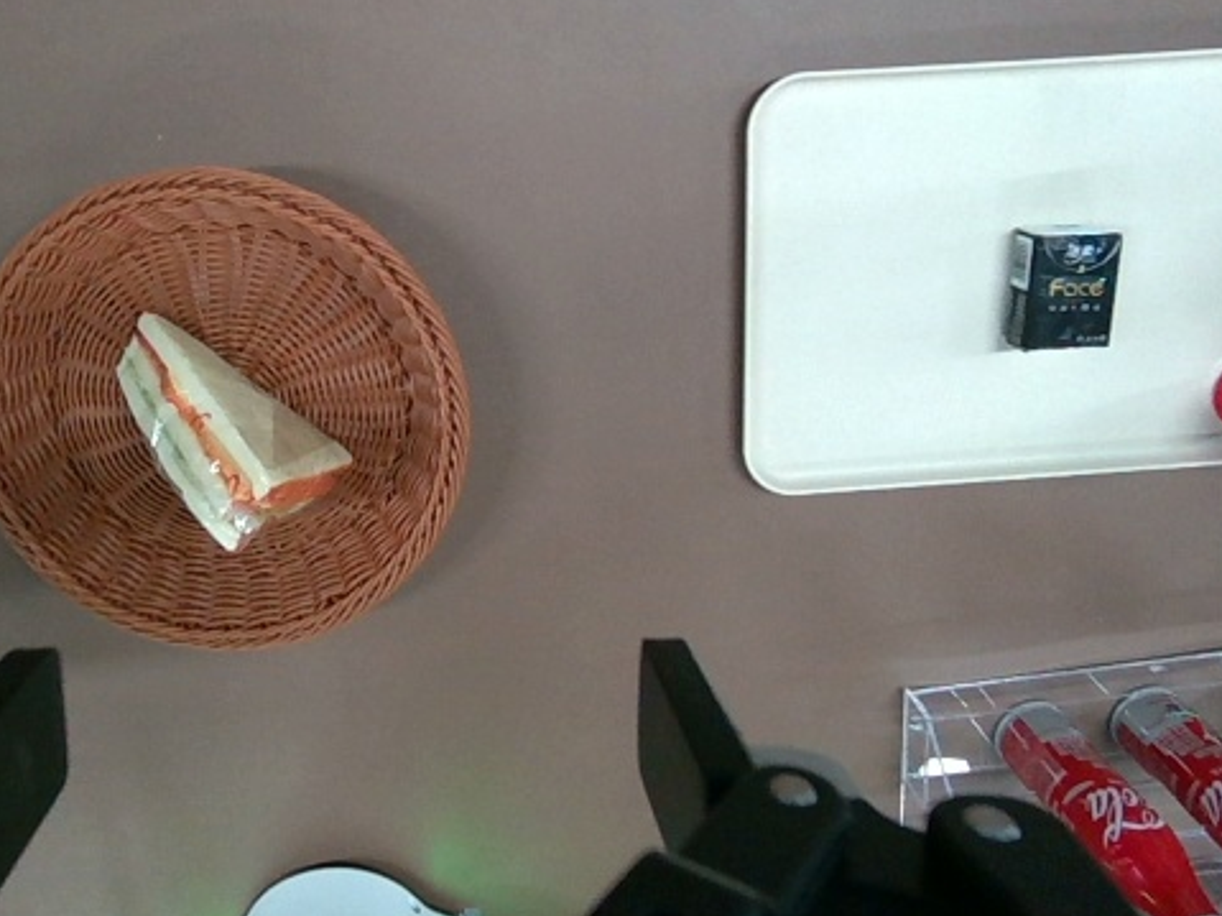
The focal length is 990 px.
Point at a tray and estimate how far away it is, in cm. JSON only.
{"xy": [883, 264], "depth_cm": 60.7}
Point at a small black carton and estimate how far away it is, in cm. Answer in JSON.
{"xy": [1065, 289], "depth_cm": 58.5}
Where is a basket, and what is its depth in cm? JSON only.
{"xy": [44, 468], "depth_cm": 59.9}
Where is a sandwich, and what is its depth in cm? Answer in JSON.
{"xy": [223, 435], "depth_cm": 51.8}
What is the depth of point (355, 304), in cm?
59.1
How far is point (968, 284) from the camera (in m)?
0.61
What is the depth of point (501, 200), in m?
0.59
